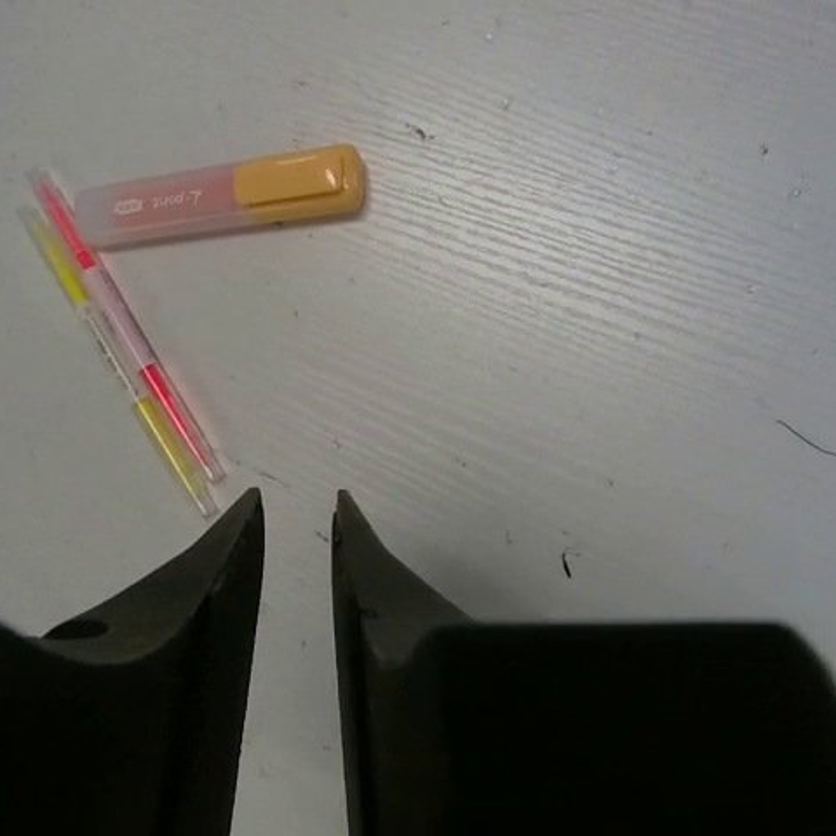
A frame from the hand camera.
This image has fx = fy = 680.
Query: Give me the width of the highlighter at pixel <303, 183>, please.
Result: It's about 2.3 centimetres across.
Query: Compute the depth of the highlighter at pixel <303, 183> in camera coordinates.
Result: Close to 24.1 centimetres.
